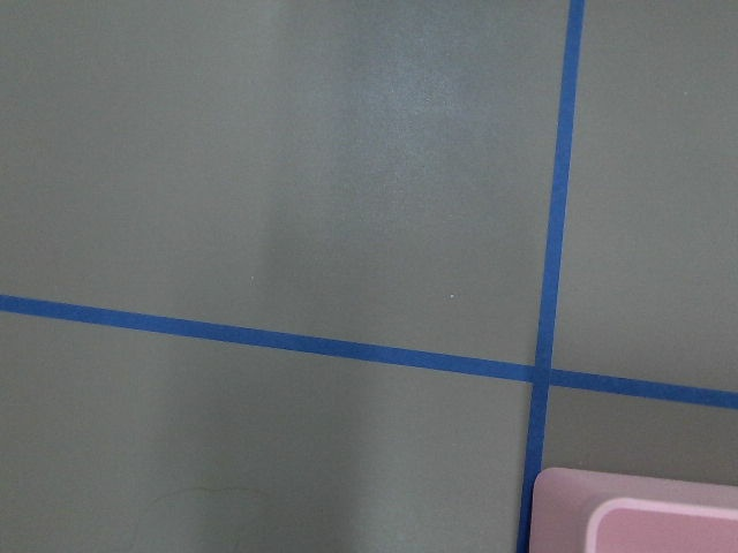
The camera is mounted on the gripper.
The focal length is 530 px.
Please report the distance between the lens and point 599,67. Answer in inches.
13.7
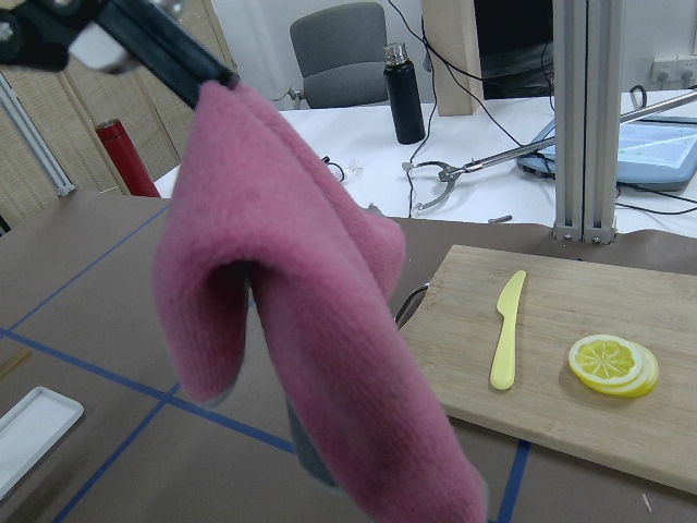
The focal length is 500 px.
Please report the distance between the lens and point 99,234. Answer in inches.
40.6
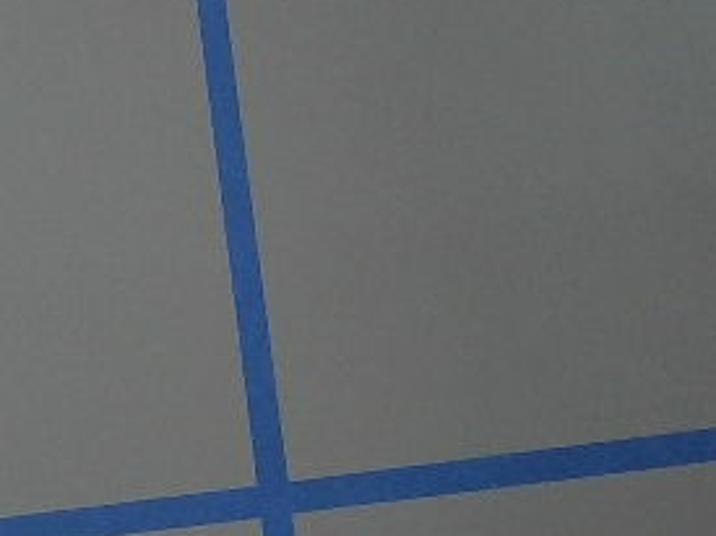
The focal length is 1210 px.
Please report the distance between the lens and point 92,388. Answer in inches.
15.3
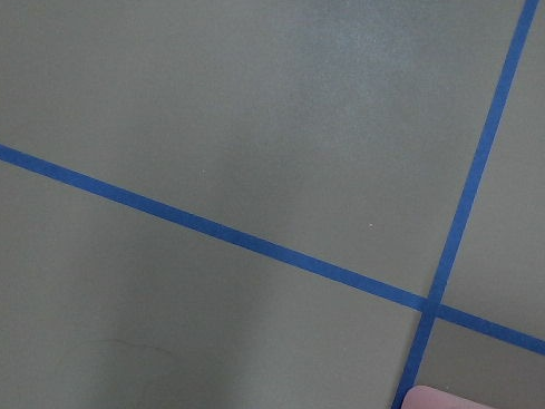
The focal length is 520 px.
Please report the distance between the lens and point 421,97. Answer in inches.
14.7
